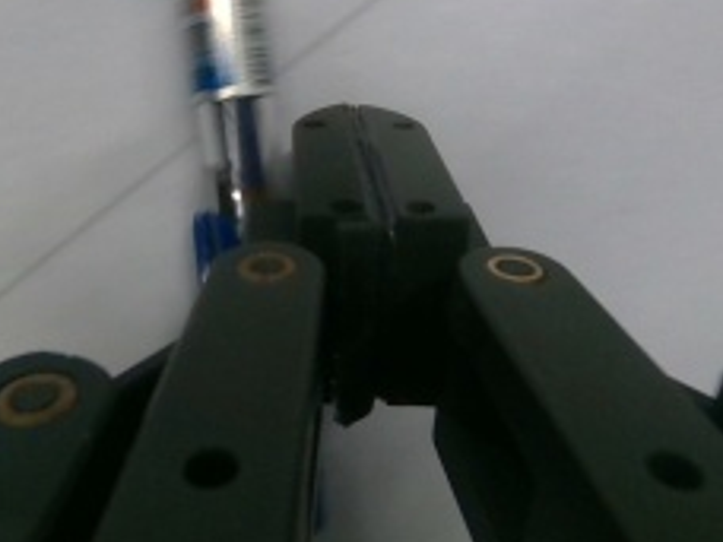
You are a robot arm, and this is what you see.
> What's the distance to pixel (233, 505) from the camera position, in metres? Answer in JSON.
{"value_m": 0.049}
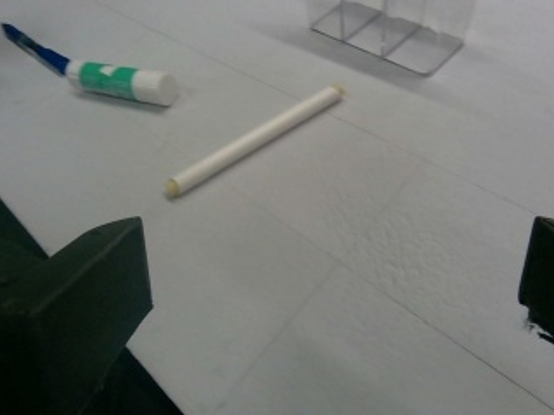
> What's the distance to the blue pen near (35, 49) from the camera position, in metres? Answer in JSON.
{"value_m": 0.384}
